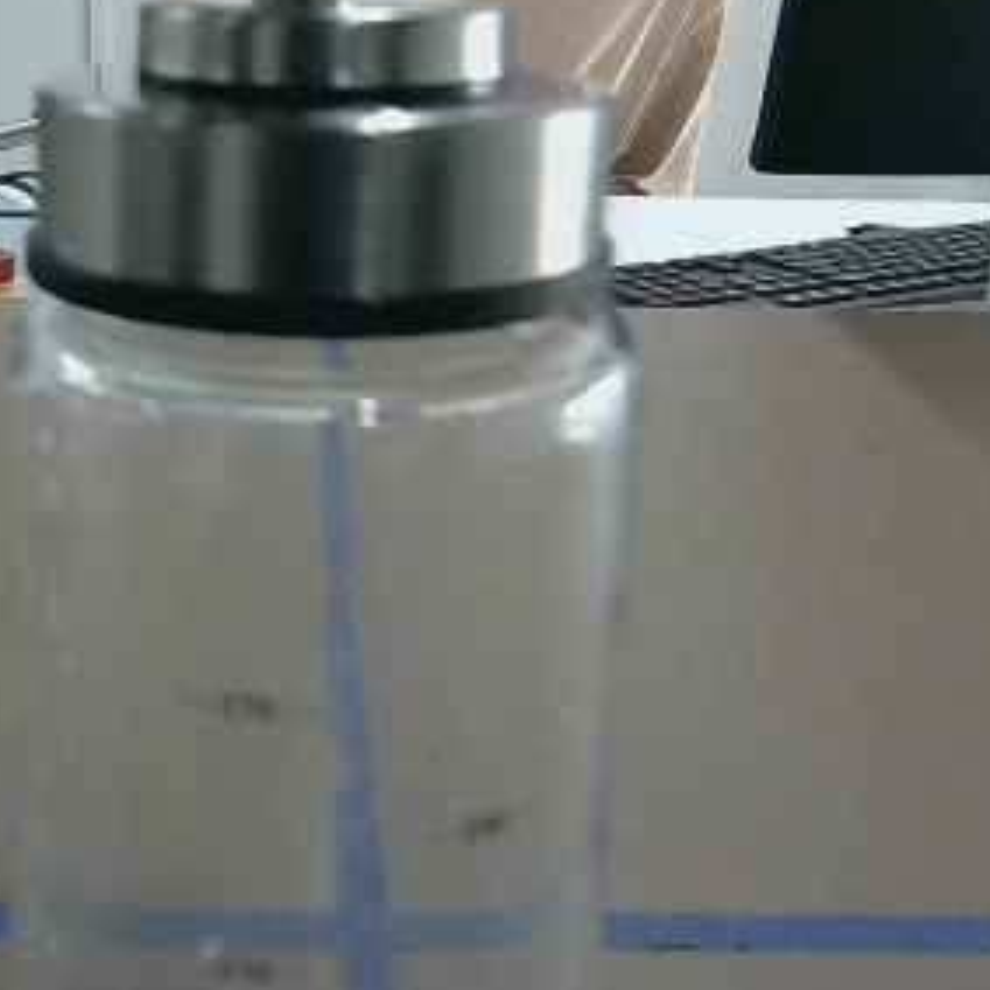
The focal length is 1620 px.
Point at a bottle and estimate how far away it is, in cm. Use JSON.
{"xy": [327, 369], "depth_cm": 12.0}
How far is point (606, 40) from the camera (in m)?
1.381
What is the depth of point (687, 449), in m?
0.521
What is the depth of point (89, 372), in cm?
12.9
